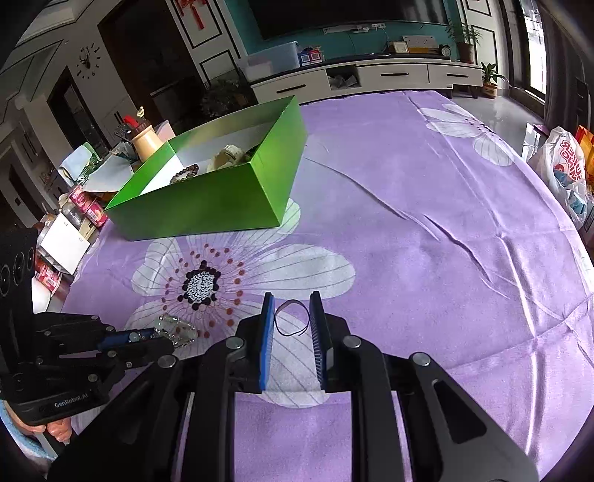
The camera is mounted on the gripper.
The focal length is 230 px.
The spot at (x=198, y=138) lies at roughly 14.5 inches from the camera.
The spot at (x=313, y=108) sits 17.1 inches from the camera.
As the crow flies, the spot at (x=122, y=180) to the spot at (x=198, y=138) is 9.6 inches.
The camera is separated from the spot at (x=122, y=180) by 16.6 inches.
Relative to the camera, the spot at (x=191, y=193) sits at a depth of 7.8 inches.
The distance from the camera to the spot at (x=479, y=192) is 6.7 inches.
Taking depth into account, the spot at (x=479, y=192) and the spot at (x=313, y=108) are 15.1 inches apart.
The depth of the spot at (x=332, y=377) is 2.7 inches.
